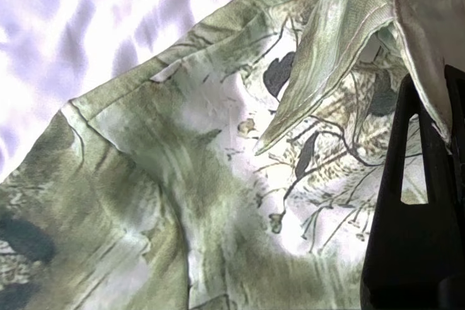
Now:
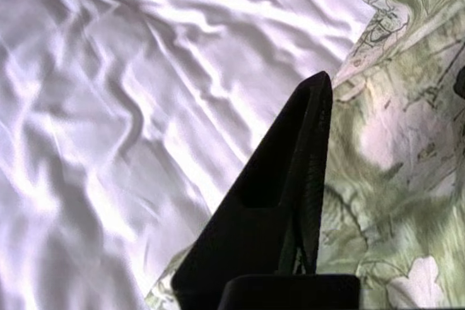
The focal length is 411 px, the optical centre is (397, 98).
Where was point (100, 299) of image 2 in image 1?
out of view
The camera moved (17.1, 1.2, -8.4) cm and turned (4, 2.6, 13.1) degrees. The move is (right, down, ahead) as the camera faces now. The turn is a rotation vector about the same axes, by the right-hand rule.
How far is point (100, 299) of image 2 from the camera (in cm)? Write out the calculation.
In image 1: out of view, so can't triangulate
Estimated depth ≈ 27.8 cm
